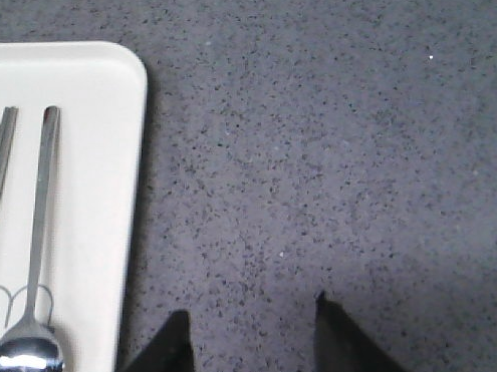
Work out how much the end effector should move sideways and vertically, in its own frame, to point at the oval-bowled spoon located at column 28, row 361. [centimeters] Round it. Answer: 11cm to the left; 8cm down
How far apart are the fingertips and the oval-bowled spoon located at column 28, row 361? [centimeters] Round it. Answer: 17cm
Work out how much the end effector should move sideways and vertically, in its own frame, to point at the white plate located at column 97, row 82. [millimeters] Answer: 99mm to the left; 34mm up
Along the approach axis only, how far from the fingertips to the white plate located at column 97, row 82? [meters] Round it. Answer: 0.23m
